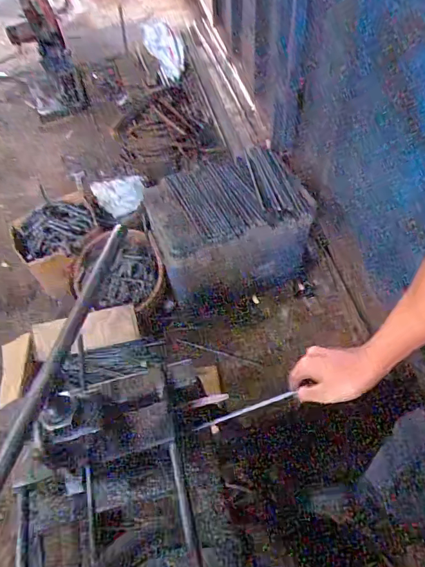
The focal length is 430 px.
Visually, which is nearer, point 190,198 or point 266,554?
point 266,554

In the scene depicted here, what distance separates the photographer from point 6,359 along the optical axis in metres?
1.352

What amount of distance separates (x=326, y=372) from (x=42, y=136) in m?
2.584

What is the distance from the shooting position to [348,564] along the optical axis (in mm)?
528

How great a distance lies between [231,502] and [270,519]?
0.180 feet

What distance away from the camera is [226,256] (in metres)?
1.349

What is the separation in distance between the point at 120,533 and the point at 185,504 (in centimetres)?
9.3

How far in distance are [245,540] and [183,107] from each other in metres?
2.058

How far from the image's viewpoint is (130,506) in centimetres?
58.3

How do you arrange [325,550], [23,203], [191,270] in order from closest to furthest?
[325,550] < [191,270] < [23,203]

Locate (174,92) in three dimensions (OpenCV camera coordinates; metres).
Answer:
(-0.181, -0.900, 2.037)

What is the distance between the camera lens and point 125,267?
1488 millimetres

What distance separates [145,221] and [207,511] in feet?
3.660

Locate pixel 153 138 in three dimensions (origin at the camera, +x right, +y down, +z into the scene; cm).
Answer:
(-28.3, -69.7, 207.5)

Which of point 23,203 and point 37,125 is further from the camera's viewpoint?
point 37,125

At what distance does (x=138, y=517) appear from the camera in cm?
57.9

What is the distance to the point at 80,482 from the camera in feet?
1.890

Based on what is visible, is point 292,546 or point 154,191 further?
point 154,191

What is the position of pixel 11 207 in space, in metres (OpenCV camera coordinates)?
(-0.933, -0.352, 2.008)

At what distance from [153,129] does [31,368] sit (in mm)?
1271

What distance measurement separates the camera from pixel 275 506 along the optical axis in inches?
22.57

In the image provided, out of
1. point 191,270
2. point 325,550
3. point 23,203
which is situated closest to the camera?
point 325,550

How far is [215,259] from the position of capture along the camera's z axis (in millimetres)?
1343
